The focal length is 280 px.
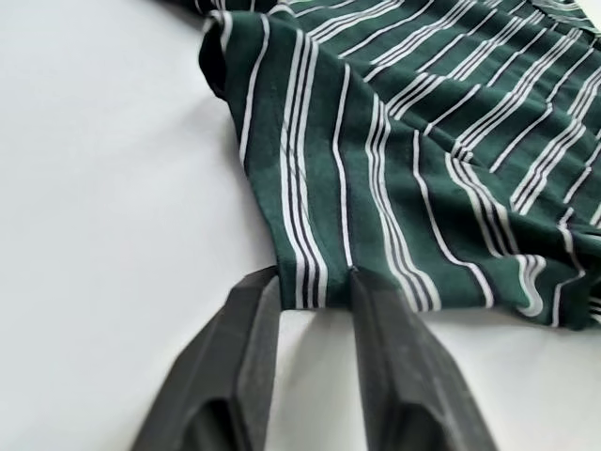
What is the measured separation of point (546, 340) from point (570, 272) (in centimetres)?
3.5

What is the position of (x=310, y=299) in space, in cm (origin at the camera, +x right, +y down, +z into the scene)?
(0.1, 1.9, 9.8)

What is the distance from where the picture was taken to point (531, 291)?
0.402 ft

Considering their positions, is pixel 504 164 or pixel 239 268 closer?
pixel 239 268

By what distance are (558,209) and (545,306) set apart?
0.180ft

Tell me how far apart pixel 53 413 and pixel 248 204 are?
8.8cm

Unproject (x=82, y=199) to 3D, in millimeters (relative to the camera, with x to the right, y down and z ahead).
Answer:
(-82, -16, 104)

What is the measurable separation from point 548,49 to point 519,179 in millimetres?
144

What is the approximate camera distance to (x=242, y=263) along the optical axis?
107 millimetres

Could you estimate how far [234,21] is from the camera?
0.319 ft

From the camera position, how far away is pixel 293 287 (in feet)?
0.32

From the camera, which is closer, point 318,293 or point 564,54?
point 318,293

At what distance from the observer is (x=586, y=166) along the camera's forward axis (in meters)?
0.16

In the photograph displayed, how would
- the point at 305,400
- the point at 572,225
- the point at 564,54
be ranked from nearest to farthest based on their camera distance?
the point at 305,400 → the point at 572,225 → the point at 564,54

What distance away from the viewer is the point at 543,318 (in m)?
0.12

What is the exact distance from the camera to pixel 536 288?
124 mm

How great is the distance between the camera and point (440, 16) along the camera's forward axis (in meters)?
0.20

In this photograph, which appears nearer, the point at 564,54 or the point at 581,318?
the point at 581,318

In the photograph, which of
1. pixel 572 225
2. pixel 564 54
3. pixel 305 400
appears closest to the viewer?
pixel 305 400

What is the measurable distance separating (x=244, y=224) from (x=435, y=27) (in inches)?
7.47

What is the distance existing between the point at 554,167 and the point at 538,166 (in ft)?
0.04

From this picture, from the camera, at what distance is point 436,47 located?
181 millimetres

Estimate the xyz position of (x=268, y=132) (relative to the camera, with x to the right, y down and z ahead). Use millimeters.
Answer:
(-16, -45, 115)
